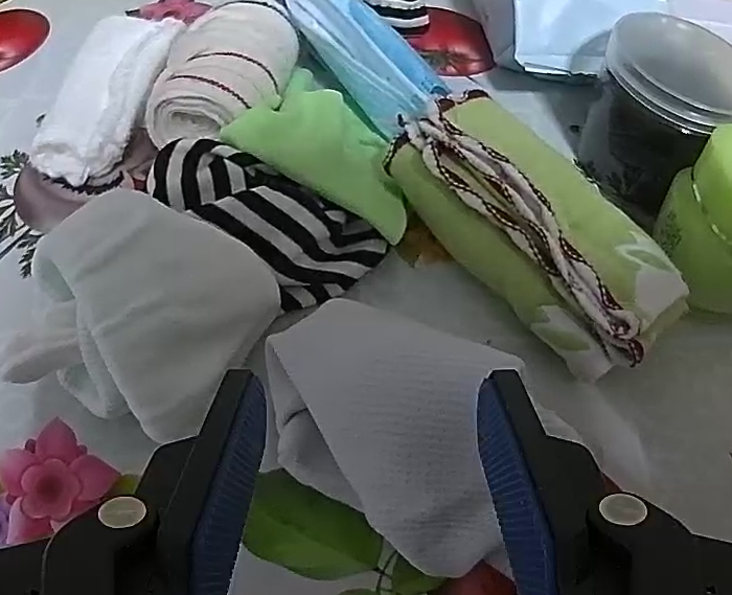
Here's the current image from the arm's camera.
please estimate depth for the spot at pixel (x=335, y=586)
16.3 cm
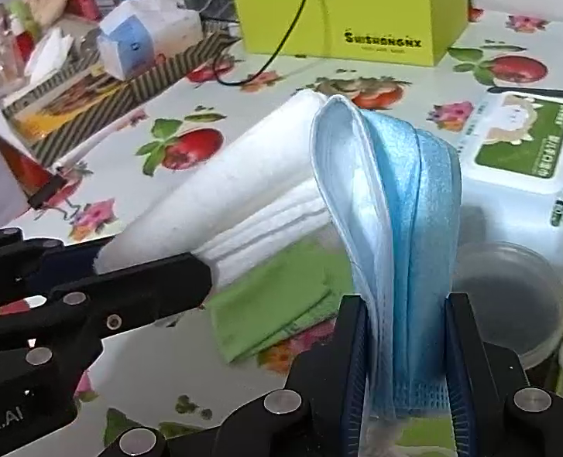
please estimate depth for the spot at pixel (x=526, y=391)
7.4 cm
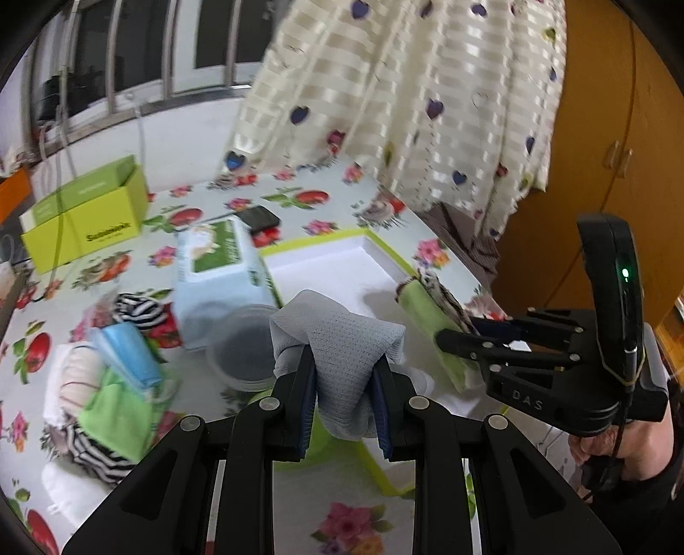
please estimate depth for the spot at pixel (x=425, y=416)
7.0 cm
